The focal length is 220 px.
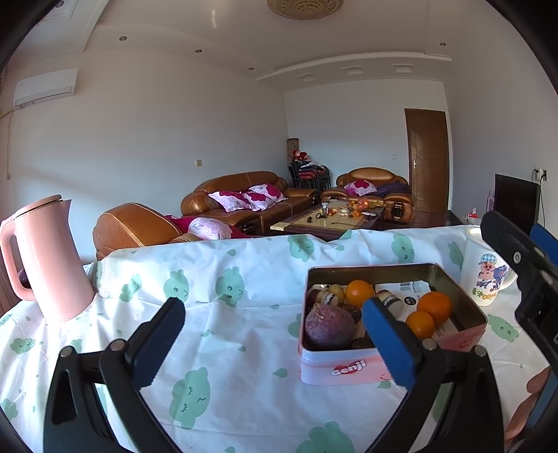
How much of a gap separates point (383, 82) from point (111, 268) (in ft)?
16.025

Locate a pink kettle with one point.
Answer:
(45, 258)

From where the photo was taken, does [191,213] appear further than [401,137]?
No

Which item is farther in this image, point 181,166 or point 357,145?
point 357,145

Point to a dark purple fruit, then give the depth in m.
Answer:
[329,330], 0.160 m

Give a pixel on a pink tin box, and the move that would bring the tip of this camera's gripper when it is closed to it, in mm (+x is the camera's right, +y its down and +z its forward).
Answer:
(343,369), offset (59, 74, 15)

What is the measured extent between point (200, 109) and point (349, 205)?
2.409 metres

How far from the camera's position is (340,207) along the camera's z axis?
2.163 metres

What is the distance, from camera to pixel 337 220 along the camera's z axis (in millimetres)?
1773

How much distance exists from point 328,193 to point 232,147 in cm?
175.7

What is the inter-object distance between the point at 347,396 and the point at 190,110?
125.60 inches

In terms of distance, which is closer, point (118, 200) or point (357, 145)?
point (118, 200)

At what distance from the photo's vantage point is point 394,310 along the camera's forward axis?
0.205 meters

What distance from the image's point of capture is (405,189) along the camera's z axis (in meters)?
2.996

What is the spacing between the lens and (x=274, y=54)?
2.516m

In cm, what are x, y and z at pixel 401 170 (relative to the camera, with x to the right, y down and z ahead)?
(250.7, -132.4, 347.5)

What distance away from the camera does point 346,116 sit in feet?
12.050

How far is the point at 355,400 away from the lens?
0.436ft

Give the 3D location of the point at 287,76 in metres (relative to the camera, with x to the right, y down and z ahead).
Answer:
(0.280, -3.166, 3.278)

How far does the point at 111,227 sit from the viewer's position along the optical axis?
1094 mm
